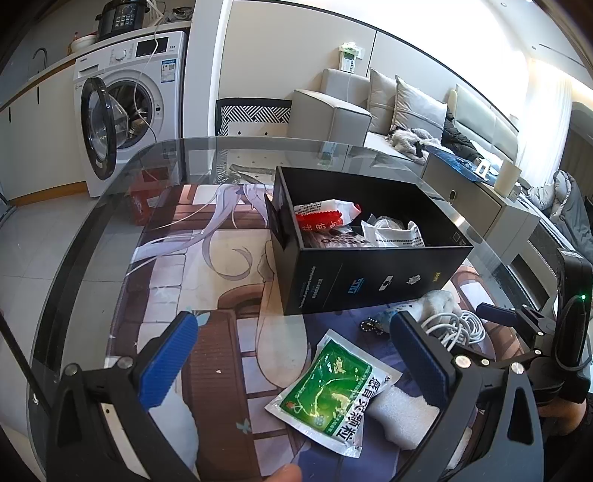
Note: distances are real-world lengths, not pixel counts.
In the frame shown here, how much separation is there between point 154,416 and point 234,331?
9.2cm

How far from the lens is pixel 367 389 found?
0.406ft

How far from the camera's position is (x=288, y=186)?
0.753 ft

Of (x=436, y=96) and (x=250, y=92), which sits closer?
(x=250, y=92)

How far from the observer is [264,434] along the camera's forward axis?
10.5cm

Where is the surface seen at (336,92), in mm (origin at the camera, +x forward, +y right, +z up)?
(1284, 271, 992)

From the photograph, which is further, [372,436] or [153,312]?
[153,312]

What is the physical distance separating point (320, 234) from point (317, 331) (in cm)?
8.3

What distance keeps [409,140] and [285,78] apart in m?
0.909

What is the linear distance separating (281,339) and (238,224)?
14.3 centimetres

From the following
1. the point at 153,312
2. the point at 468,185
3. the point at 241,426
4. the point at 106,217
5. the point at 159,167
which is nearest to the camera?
the point at 241,426

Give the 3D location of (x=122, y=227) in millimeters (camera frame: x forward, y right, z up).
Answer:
(219, -212, 17)

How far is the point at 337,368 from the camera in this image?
140 millimetres

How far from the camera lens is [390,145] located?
1.136 m

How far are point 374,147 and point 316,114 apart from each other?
0.326 m

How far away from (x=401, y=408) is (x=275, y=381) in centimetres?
8.8

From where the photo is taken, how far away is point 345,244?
0.184 metres

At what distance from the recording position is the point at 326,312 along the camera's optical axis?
18.6cm

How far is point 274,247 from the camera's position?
8.62 inches

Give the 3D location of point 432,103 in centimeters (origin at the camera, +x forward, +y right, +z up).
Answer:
(112.7, 91.0, 92.4)

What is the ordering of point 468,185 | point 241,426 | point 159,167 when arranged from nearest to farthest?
point 241,426
point 159,167
point 468,185

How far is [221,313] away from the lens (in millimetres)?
169
